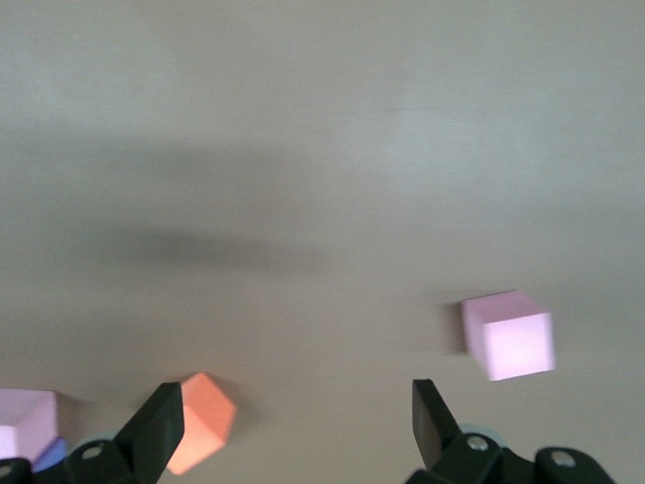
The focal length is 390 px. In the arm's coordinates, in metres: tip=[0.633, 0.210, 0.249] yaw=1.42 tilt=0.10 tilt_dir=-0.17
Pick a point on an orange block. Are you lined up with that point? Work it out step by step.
Orange block: at (209, 410)
Spot straight below the gripper: (312, 248)
Gap right in the picture ≈ -0.112 m
Gap up in the picture ≈ -0.169 m
Picture right, in the arm's axes = (cos(yaw), sin(yaw)) = (cos(1.42), sin(1.42)) = (0.150, 0.989)
Picture up, in the arm's axes = (-sin(yaw), cos(yaw)) = (-0.989, 0.150)
Move = gap right × picture right + gap up × picture up = -0.112 × (0.150, 0.989) + (-0.169) × (-0.989, 0.150) = (0.150, -0.136) m
Target = tip + move = (0.633, 0.210) + (0.150, -0.136) = (0.783, 0.074) m
Distance to move = √(0.150² + (-0.136)²) = 0.202 m
Lined up (within 0.02 m)? 0.202 ≥ 0.02, so no
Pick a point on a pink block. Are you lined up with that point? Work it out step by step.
Pink block: at (509, 333)
Spot straight below the gripper: (312, 248)
Gap right in the picture ≈ 0.189 m
Gap up in the picture ≈ -0.071 m
Picture right, in the arm's axes = (cos(yaw), sin(yaw)) = (cos(1.42), sin(1.42)) = (0.150, 0.989)
Picture up, in the arm's axes = (-sin(yaw), cos(yaw)) = (-0.989, 0.150)
Move = gap right × picture right + gap up × picture up = 0.189 × (0.150, 0.989) + (-0.071) × (-0.989, 0.150) = (0.099, 0.176) m
Target = tip + move = (0.633, 0.210) + (0.099, 0.176) = (0.732, 0.386) m
Distance to move = √(0.099² + 0.176²) = 0.202 m
Lined up (within 0.02 m)? 0.202 ≥ 0.02, so no
